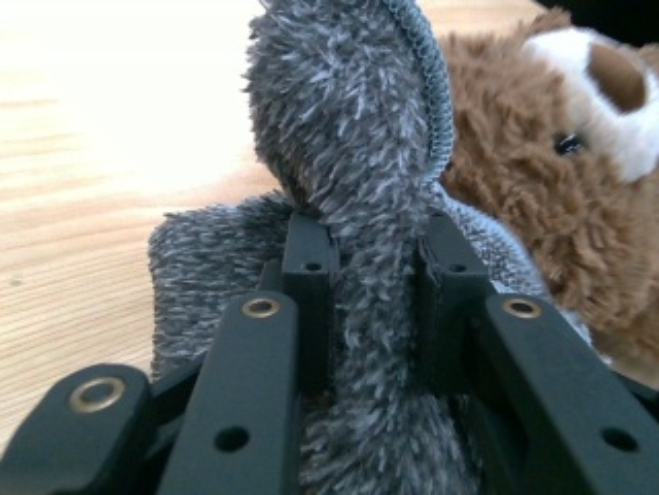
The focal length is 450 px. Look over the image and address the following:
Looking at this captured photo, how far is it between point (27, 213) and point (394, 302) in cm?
19.4

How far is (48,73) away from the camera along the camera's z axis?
279mm

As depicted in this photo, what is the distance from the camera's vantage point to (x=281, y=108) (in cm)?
10.0

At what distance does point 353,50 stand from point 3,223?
0.187 metres

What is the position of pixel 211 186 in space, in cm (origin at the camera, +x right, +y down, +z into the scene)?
(-6.4, -3.3, 24.3)

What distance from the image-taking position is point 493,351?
0.231 feet

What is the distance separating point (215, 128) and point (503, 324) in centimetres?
24.2

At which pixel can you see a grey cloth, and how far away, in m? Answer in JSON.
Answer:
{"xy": [355, 133], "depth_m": 0.097}

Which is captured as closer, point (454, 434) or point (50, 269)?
point (454, 434)

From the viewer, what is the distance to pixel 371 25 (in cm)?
10.0

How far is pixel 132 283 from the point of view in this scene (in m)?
0.196

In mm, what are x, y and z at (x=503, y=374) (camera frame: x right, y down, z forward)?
(26, 19, 67)

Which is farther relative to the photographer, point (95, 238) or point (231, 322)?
point (95, 238)

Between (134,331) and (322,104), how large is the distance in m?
0.131

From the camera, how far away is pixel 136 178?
0.774 feet

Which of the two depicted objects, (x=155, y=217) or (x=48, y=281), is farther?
(x=155, y=217)

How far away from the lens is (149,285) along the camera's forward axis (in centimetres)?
19.6

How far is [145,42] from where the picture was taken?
32.3 cm
